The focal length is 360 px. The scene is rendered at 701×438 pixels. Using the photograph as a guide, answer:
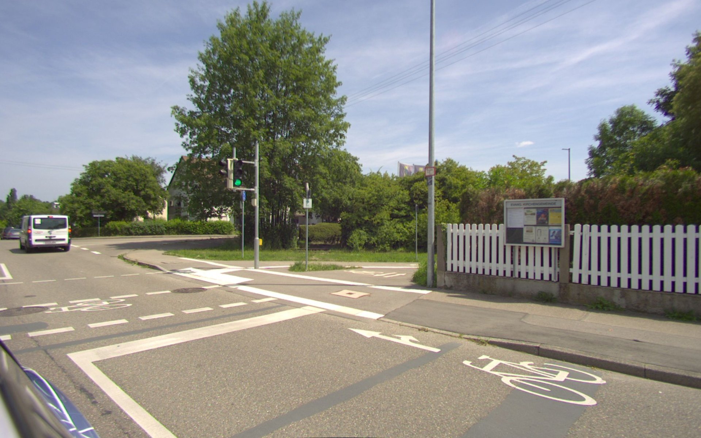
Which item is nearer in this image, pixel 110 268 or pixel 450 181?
pixel 110 268

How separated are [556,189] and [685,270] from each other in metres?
2.18

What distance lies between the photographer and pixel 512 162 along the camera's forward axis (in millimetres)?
25832

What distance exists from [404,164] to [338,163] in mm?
16675

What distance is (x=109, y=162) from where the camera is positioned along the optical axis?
148 ft

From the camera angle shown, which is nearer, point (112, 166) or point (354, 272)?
point (354, 272)

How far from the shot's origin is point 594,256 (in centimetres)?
632

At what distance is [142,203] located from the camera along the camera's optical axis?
4338 cm

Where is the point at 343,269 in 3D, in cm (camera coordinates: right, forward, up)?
(-8, 1294, -179)

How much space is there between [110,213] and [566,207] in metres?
47.0

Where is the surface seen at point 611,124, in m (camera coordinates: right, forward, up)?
(18.12, 24.81, 6.20)

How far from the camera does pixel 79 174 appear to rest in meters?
43.5

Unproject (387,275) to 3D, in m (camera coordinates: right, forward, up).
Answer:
(1.31, 11.19, -1.72)

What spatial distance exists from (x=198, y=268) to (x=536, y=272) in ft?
34.0

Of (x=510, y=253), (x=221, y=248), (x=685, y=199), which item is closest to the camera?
(x=685, y=199)

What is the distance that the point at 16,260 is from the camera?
620 inches

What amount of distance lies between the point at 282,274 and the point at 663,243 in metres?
8.48

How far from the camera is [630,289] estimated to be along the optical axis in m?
5.85

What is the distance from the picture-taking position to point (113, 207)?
42.1m

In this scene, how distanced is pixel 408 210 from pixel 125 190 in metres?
39.5

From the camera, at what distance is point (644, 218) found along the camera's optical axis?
239 inches

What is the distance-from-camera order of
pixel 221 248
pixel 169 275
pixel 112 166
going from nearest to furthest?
1. pixel 169 275
2. pixel 221 248
3. pixel 112 166

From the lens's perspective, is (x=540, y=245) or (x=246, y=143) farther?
(x=246, y=143)
